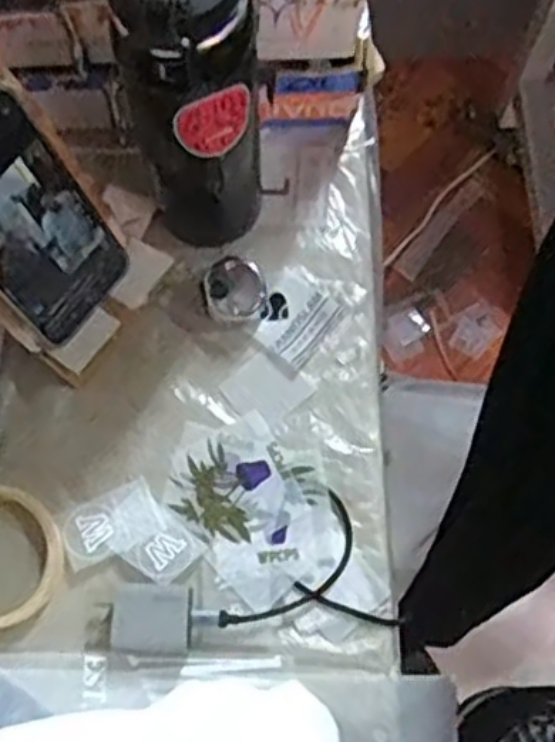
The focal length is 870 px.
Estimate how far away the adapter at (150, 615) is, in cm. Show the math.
Opposite edges: (110, 620), (191, 620)
Physical span ~ 5.2 cm
Span in pixels = 191 - 110 = 81 px
Distance from the camera = focal length * physical span / span in pixels = 870 * 5.2 / 81 = 55.9 cm
